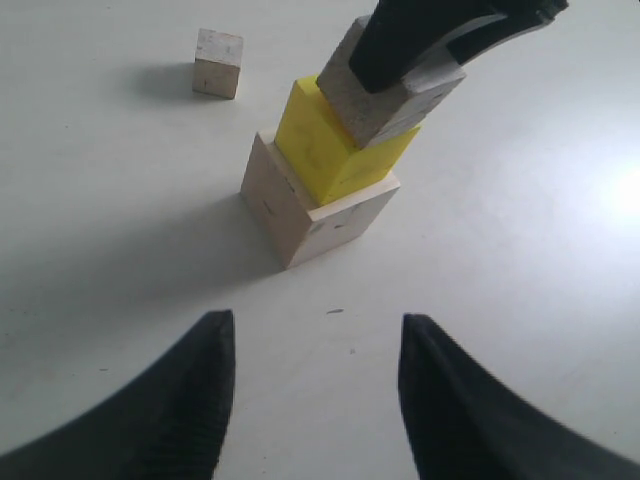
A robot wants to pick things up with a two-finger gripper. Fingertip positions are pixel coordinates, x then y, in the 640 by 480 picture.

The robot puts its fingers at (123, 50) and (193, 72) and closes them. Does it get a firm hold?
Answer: No

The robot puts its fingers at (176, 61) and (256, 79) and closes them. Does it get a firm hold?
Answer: Yes

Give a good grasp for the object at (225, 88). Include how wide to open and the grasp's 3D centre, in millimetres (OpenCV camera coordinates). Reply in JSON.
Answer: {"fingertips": [[183, 65], [249, 79]], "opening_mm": 60, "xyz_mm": [-93, -133, 455]}

